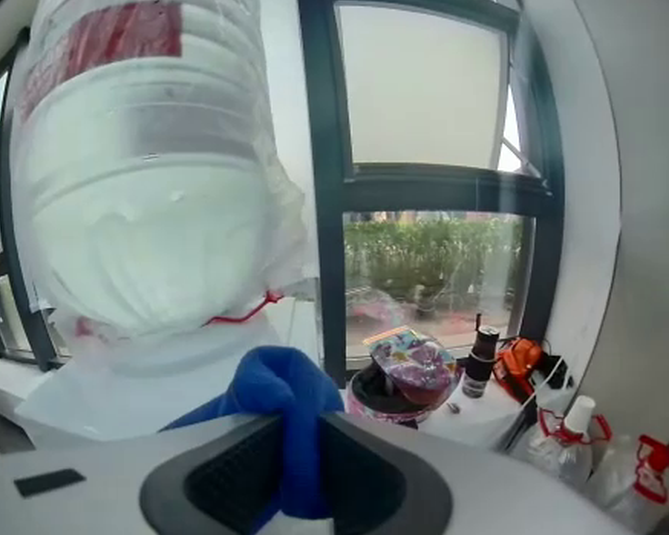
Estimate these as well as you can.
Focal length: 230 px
the point at (426, 295) range from camera (centimeters): 106
the point at (182, 302) camera range (centimeters): 14
dist the point at (346, 442) to the point at (311, 115) (centimeters): 76
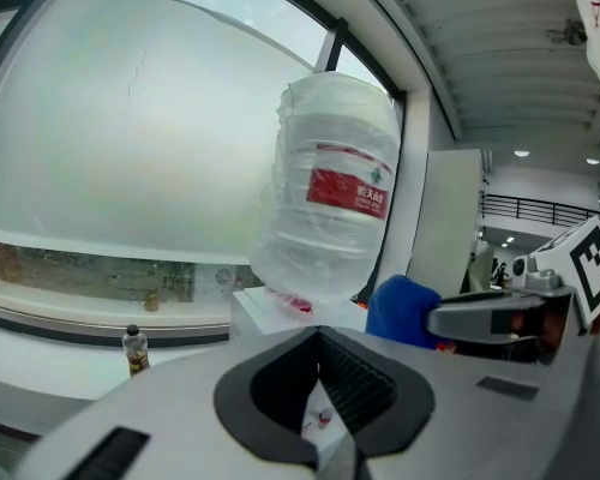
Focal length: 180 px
the point at (414, 239) range from camera (centimeters): 123
the point at (238, 318) camera range (centimeters): 39
dist the point at (269, 225) to the point at (414, 239) (centimeters): 130
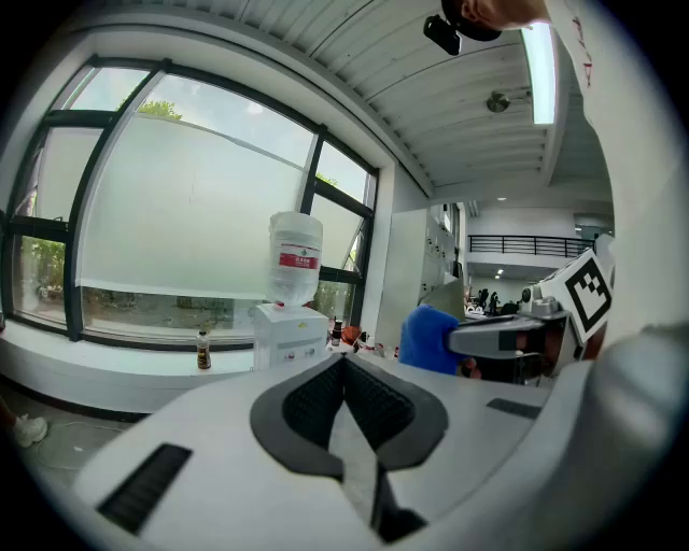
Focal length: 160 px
the point at (453, 198) range from camera (centimeters): 231
the point at (477, 259) camera range (centimeters): 539
dist the point at (315, 167) to the point at (290, 309) (centimeters): 134
